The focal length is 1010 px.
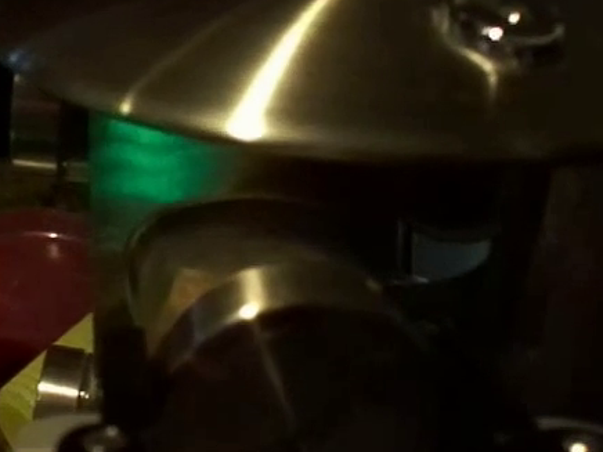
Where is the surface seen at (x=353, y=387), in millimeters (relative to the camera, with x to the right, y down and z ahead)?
(7, 23, 149)

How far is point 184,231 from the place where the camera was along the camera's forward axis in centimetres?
16.7

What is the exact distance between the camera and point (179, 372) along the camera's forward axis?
14.4cm

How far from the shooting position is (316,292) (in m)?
0.148

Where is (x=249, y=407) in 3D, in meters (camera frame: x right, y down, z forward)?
(-0.007, 0.026, 0.146)

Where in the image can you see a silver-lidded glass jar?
(277,393)

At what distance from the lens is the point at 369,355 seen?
149 millimetres

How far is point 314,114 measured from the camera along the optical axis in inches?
6.08

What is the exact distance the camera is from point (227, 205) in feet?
0.555

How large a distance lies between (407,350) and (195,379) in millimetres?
31

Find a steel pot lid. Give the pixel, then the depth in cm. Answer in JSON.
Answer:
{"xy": [430, 122], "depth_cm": 15.5}

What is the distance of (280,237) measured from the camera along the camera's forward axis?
6.33 inches

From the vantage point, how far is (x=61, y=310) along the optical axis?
718 millimetres
